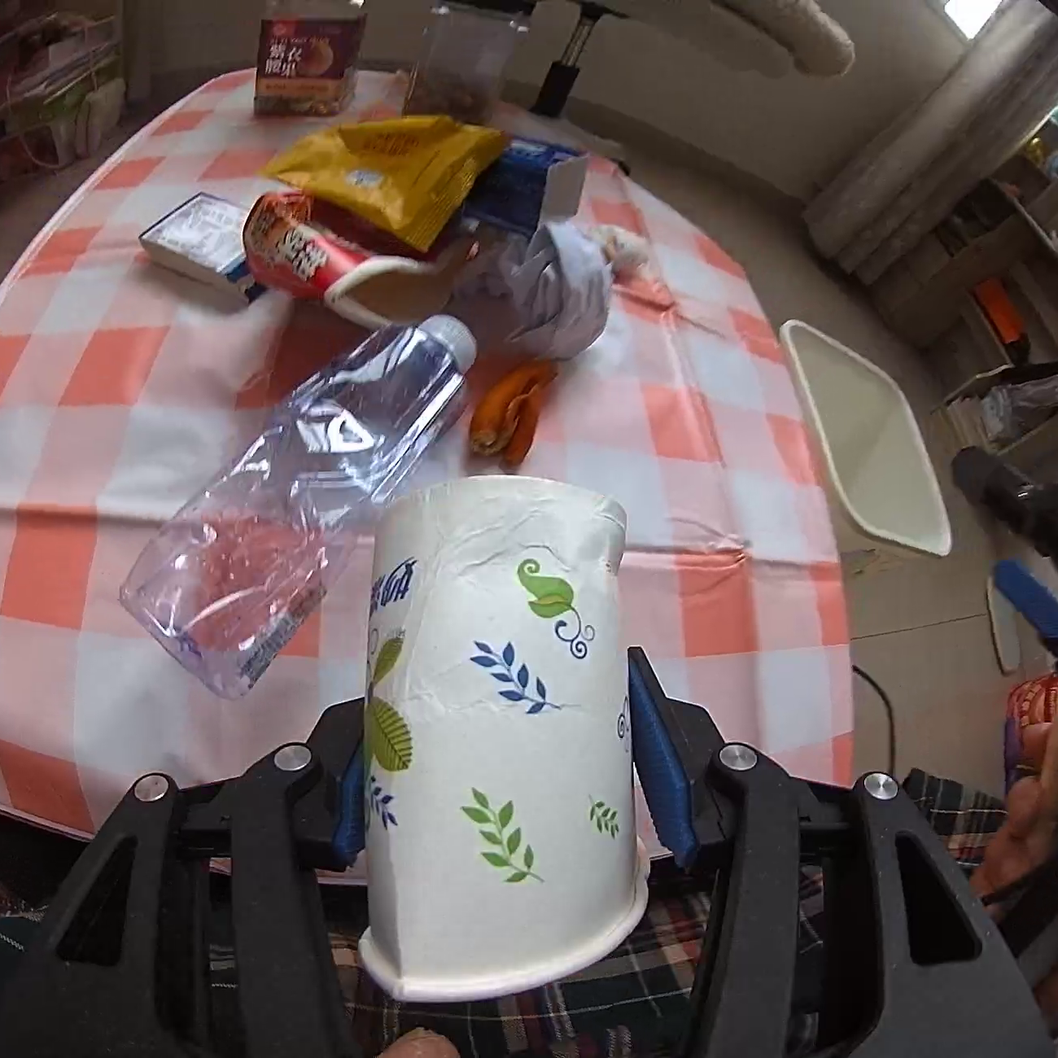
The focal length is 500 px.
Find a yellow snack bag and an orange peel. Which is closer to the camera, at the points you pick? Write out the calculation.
Yellow snack bag: pixel (388, 171), depth ≈ 20.9 cm
Orange peel: pixel (510, 407), depth ≈ 23.7 cm
Compare the depths: 20.9 < 23.7
Closer: yellow snack bag
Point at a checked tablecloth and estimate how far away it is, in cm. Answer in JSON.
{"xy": [689, 456], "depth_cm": 28.3}
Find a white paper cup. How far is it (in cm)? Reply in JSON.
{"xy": [502, 732], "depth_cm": 7.6}
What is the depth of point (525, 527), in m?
0.10
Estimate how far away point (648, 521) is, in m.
0.26
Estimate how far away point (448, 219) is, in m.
0.21
